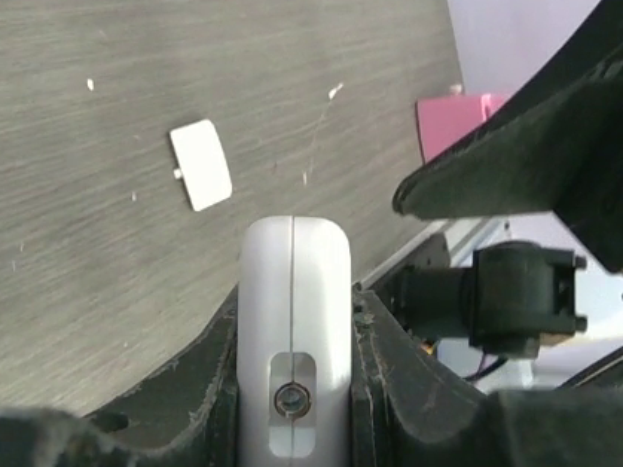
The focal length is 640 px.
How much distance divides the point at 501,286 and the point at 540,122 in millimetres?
295

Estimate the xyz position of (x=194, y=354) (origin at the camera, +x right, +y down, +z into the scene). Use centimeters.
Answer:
(-1.8, 1.9, 9.9)

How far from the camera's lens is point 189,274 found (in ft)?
1.230

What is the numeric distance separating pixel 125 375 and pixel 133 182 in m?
0.102

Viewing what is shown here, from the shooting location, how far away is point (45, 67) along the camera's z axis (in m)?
0.307

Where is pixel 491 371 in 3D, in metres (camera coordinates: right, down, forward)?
(0.154, 0.117, 0.551)

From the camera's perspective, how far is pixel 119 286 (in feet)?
1.102

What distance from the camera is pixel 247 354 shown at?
0.293 feet

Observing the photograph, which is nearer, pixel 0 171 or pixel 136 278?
pixel 0 171

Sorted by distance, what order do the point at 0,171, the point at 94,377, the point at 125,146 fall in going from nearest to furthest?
the point at 0,171
the point at 94,377
the point at 125,146

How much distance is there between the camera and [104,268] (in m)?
0.329

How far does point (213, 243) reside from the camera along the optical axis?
1.290ft

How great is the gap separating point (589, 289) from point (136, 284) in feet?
1.073

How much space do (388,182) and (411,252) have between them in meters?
0.070

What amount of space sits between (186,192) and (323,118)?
0.530ft

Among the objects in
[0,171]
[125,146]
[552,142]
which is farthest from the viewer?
[125,146]

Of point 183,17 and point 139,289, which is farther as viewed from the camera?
point 183,17

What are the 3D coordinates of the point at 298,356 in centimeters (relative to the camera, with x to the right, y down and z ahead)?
(-0.2, 1.7, 8.8)

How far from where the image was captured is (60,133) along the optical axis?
12.29 inches

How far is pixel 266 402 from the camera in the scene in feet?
0.286

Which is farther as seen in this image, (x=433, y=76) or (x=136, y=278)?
(x=433, y=76)

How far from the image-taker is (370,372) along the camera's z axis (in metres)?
0.094

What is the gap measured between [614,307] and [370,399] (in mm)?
437
